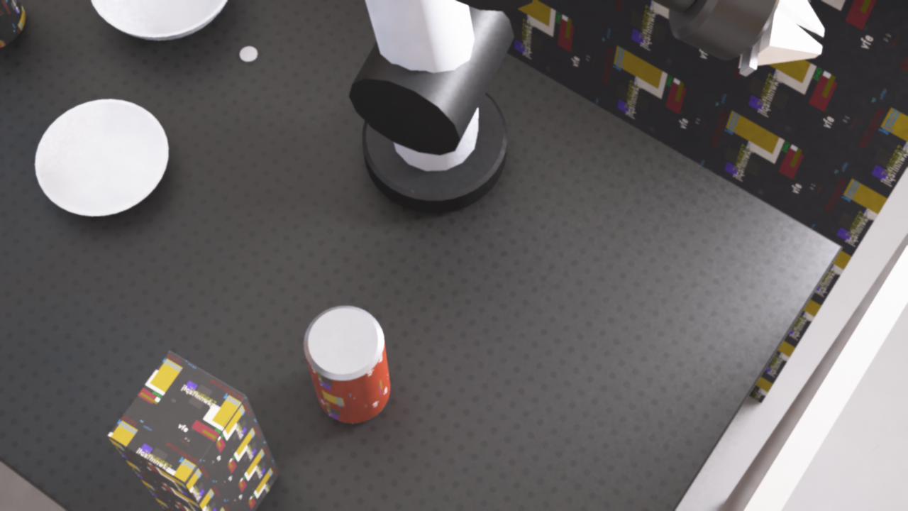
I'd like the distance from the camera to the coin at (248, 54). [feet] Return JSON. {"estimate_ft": 4.6}
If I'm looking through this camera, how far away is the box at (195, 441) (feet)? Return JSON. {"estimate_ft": 3.3}
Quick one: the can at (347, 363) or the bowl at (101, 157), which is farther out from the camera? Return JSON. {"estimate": "bowl"}
